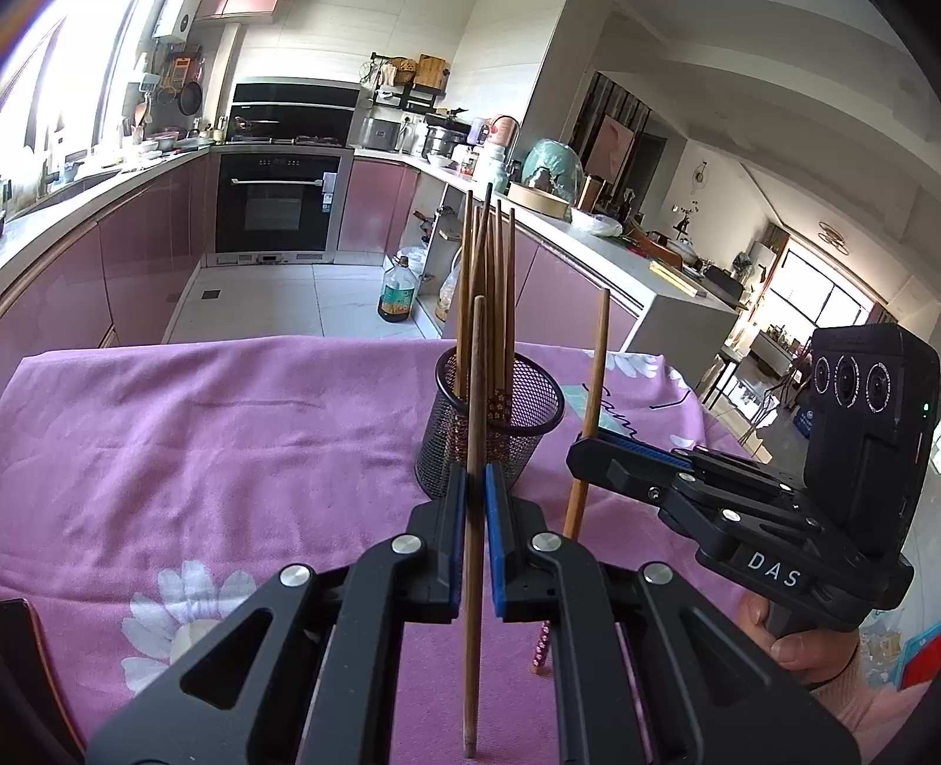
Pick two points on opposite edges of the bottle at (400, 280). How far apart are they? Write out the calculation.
Physical size ≈ 35.3 cm
Edge pixels: (392, 322), (405, 256)
Size in pixels = √((405 − 392)² + (322 − 256)²) = 67 px
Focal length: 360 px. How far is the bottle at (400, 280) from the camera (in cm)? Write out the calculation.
Depth = focal length × physical size / size in pixels = 360 × 35.3 / 67 = 189.7 cm
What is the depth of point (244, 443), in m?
0.240
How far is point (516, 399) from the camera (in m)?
0.284
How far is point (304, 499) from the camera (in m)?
0.226
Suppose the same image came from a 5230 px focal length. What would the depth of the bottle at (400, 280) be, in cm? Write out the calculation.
Depth = focal length × physical size / size in pixels = 5230 × 35.3 / 67 = 2755.5 cm
